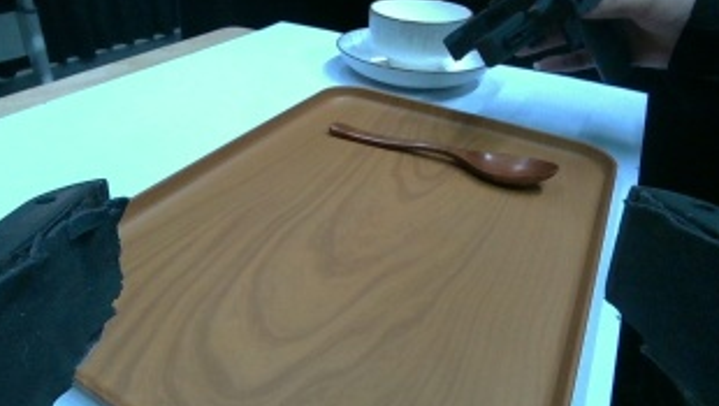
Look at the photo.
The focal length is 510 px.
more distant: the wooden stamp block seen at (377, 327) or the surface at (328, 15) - not in view
range offset the surface at (274, 84) behind the tray seen at (346, 288) - 26.2 cm
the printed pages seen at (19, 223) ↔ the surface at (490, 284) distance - not found
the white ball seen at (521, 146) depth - not in the image
